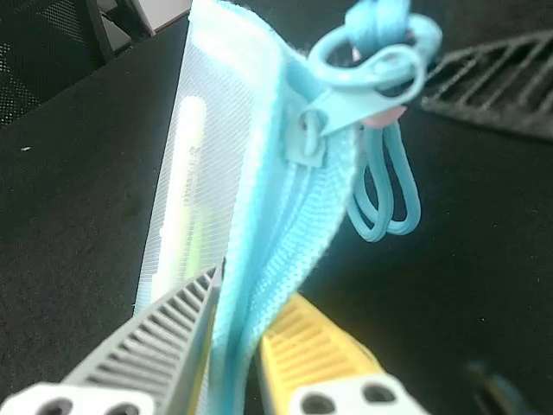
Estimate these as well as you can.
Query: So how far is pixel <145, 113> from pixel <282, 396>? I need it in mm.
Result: Around 385 mm.
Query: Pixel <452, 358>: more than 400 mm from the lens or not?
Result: no
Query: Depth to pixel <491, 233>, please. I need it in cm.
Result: About 25.7 cm from the camera.
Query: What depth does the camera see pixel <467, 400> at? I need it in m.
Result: The depth is 0.209 m.
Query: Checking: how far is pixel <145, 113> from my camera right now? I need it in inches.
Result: The depth is 16.4 in.
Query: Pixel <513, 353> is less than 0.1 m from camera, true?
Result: no
